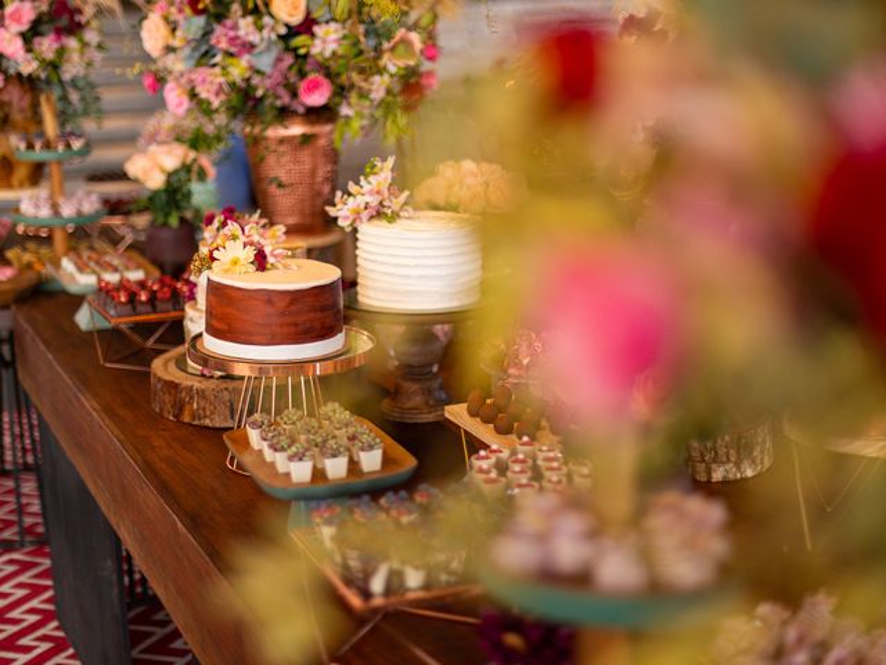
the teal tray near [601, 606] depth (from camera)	62.8 inches
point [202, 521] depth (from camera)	103.3 inches
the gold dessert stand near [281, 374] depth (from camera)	105.8 inches
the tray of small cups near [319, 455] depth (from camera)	101.0 inches
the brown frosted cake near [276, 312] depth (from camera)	108.0 inches
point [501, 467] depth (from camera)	95.1 inches
